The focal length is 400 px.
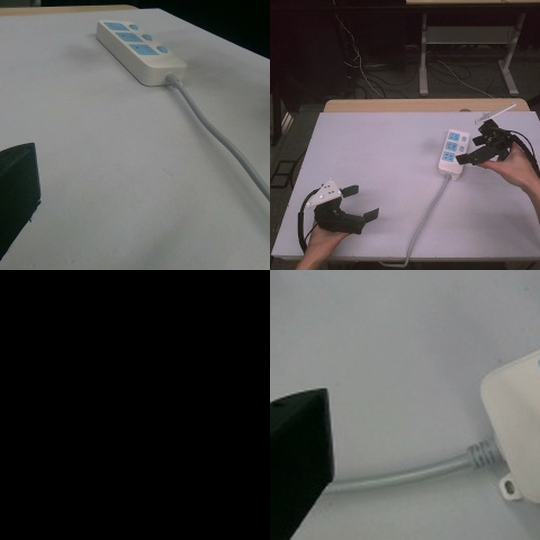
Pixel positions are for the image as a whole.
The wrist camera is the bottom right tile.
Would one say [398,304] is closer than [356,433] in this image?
No

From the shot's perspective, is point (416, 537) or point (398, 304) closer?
point (416, 537)

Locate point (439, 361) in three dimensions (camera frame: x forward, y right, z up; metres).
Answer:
(0.246, 0.021, 0.027)

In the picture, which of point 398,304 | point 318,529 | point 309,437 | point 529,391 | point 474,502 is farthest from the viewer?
point 398,304

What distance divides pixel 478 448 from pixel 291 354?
156 millimetres

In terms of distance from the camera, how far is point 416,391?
24.5cm

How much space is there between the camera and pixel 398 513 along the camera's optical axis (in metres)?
0.23

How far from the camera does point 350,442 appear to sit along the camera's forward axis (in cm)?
25.0

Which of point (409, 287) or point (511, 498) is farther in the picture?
point (409, 287)

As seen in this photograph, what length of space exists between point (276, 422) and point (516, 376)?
0.454 feet

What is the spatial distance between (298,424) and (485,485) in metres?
0.15

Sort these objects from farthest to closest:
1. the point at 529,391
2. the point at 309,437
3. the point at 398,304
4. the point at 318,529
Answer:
the point at 398,304 → the point at 318,529 → the point at 529,391 → the point at 309,437

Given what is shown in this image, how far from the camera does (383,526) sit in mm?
226

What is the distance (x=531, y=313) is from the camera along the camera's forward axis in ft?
0.77

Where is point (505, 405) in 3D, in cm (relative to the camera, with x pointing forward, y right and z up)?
(19.1, 4.9, -0.1)

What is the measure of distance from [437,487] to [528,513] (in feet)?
0.16

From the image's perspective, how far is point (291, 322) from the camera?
301 mm

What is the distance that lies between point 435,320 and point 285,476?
19.2 centimetres

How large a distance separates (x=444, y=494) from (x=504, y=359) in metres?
0.08

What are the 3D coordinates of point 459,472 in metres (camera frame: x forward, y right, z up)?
(0.219, 0.030, -0.036)

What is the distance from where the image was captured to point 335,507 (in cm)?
24.0

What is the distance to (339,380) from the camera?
0.27m

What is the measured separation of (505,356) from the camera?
230 millimetres
